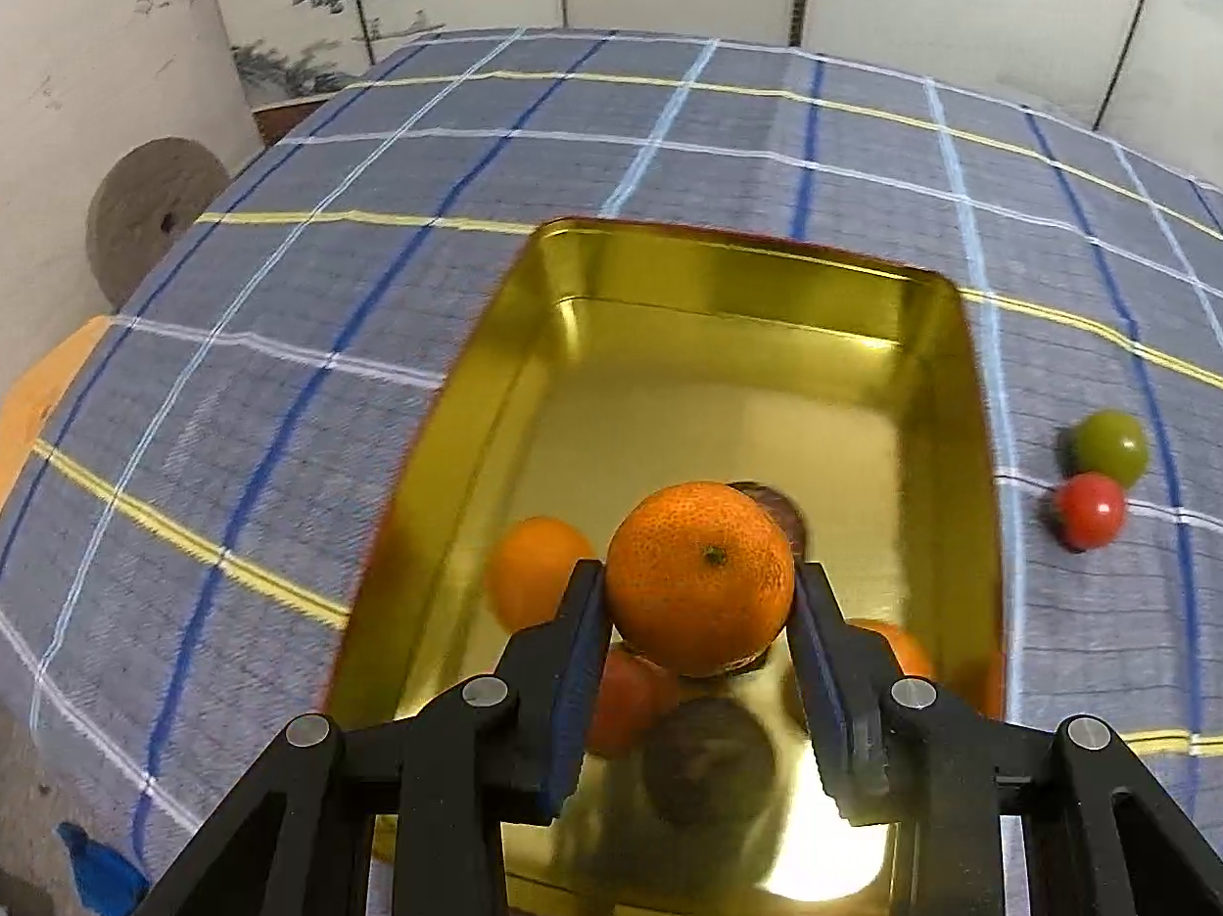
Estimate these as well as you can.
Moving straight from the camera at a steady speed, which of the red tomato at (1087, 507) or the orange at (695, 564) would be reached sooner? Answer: the orange
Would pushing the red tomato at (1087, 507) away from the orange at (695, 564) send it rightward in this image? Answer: yes
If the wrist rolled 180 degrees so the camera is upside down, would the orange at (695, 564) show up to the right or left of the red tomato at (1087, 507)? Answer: right
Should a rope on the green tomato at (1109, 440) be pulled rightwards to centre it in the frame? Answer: no
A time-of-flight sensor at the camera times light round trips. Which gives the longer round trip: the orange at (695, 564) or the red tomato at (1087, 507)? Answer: the red tomato
